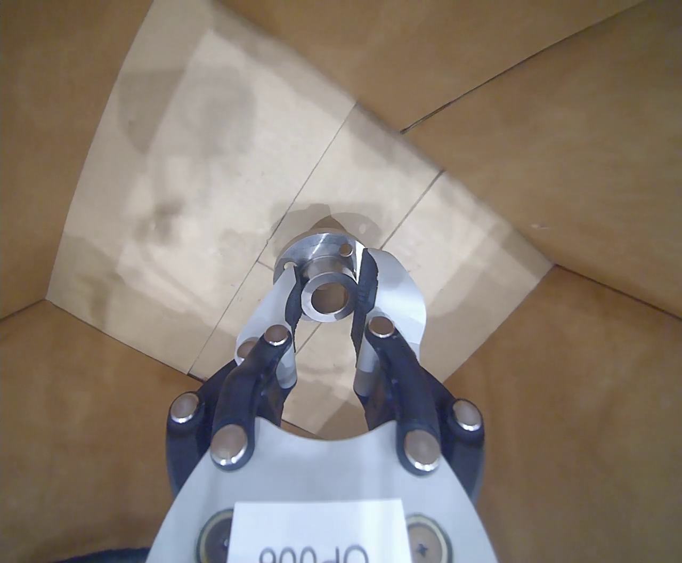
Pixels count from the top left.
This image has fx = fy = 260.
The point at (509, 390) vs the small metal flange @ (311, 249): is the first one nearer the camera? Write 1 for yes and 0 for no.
0
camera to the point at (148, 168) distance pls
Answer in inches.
It's roughly 5.6 in from the lens.
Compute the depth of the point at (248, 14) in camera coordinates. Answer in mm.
Around 116 mm.
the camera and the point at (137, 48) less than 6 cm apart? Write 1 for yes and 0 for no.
0
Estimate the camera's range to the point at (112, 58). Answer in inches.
It's 4.6 in away.
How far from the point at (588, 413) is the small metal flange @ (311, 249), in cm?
roughly 16.3 cm
